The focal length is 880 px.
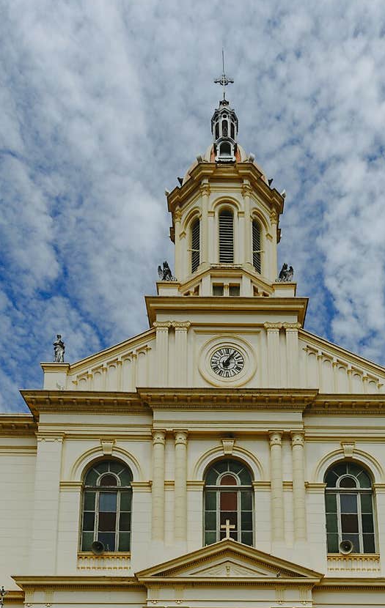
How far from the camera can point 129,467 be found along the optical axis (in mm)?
25127

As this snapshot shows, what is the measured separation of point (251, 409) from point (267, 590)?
5198 mm

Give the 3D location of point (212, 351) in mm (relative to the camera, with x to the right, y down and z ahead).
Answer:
(597, 1428, 26604)

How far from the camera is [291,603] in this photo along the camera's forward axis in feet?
74.2

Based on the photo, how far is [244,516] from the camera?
79.9 ft

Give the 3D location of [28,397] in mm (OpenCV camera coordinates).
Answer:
(-4695, 2691, 25444)

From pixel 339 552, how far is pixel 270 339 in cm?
662

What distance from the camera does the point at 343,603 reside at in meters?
23.1

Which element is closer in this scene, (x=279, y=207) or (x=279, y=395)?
(x=279, y=395)

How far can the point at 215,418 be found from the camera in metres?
25.3

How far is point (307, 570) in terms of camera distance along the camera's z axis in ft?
74.6

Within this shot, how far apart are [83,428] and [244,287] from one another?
6.96m

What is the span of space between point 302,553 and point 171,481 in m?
4.14

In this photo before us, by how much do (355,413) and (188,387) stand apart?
4.94m

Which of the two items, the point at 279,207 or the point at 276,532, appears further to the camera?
the point at 279,207

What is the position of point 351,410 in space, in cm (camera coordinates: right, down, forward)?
(466, 312, 2559)

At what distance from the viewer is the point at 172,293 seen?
27.7 metres

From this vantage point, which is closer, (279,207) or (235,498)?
(235,498)

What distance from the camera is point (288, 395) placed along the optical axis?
2509cm

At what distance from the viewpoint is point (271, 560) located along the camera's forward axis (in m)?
22.8

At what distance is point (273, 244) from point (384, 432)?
8.54 m
